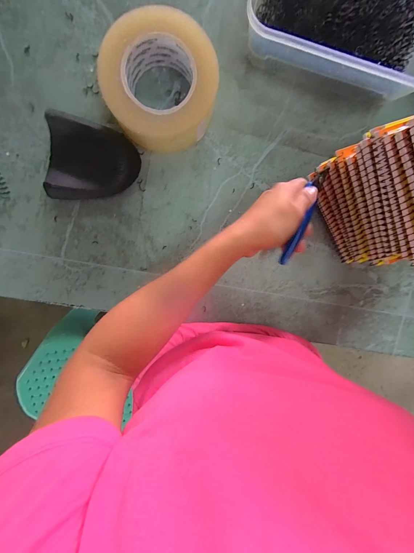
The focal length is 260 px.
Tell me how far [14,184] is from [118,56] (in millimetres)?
204

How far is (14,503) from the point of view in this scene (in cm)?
14.0

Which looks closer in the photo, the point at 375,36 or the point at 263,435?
the point at 263,435

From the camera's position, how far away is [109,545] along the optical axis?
117mm

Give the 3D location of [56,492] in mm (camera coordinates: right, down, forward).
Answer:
(-86, 123, 146)

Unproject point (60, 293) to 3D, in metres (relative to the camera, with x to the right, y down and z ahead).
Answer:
(-0.203, 0.023, 0.353)

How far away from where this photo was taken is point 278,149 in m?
0.345

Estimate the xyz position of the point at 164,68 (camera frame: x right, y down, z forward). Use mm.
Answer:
(-55, -266, 327)

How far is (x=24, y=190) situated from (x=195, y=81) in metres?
0.255

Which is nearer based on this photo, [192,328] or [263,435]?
[263,435]

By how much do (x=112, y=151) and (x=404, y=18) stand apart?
376 mm

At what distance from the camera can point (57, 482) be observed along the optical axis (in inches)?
5.94

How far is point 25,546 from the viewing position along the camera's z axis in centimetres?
12.3

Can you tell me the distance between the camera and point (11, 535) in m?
0.127

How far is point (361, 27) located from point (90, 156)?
350 mm

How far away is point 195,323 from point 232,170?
21.9 cm

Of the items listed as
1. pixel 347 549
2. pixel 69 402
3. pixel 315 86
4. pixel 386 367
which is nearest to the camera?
pixel 347 549

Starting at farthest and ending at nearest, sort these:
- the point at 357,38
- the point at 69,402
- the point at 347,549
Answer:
the point at 357,38 > the point at 69,402 > the point at 347,549

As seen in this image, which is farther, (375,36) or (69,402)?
(375,36)

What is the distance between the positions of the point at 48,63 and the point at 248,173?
0.944 ft

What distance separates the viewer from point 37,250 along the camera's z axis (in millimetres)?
344

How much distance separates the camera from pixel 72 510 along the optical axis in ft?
0.455

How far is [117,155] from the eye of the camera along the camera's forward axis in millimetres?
316
